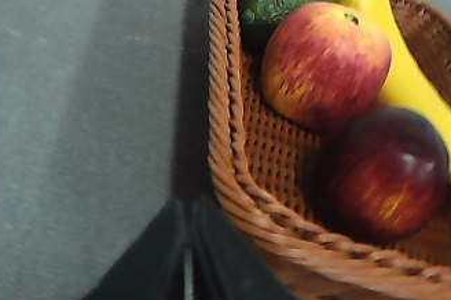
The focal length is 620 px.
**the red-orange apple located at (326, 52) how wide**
approximately 6.7 centimetres

